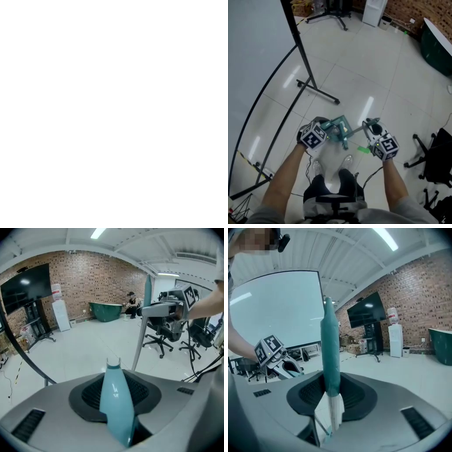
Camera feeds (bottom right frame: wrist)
Not the pixel distance, the real one: how far is the surface at (372, 288) from the broom near (330, 328), in meters? Digits only. 2.68
The surface at (315, 339) is less than 1.1 m from camera, true? Yes
How far does the camera sit from the broom near (330, 328), in meters? Digits only. 0.08
Is the camera more than 3 m away from the surface at (372, 288)? No
Of the surface at (303, 362) and the surface at (361, 303), which sits deeper in the scene? surface at (303, 362)
